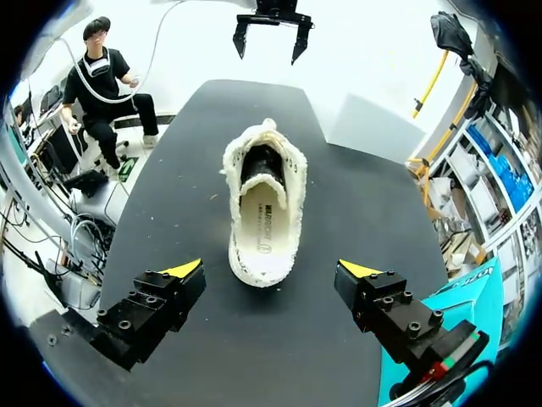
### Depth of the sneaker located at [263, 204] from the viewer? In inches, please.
9.1 in.

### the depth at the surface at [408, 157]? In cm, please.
41.9 cm.

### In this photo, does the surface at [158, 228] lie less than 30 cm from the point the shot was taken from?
Yep.

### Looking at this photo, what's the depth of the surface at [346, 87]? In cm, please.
30.0 cm.

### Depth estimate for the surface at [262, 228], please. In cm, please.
21.5 cm.

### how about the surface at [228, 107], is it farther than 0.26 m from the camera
Yep.

